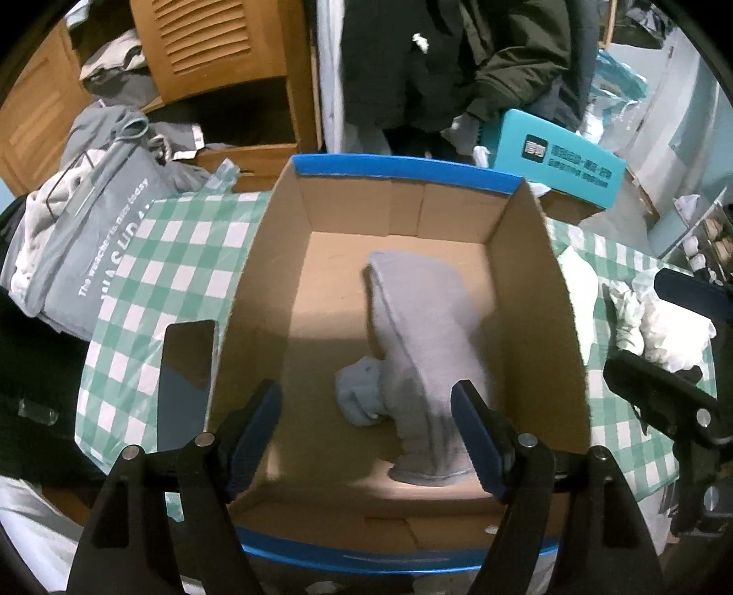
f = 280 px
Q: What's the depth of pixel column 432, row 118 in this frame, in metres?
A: 0.449
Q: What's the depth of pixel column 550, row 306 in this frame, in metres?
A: 0.180
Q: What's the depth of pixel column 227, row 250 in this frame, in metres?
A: 0.322
